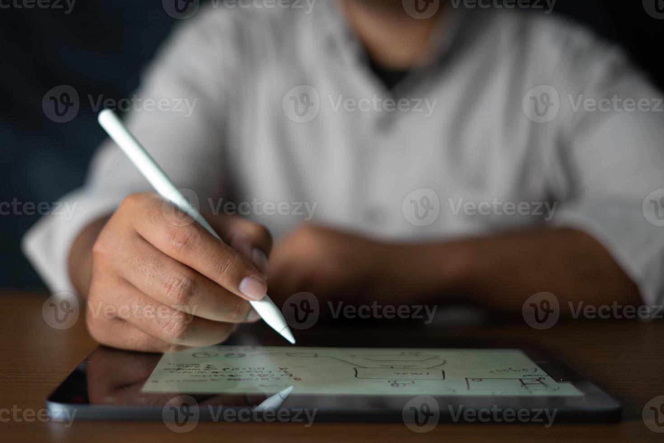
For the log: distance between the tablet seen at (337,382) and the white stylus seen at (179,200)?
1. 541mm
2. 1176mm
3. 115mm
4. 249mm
3
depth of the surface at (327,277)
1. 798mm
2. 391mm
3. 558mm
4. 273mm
3
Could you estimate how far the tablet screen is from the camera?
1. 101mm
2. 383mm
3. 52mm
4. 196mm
2
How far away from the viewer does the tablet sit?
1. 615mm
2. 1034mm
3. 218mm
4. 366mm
4
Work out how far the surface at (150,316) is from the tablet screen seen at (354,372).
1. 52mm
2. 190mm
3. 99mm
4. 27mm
3
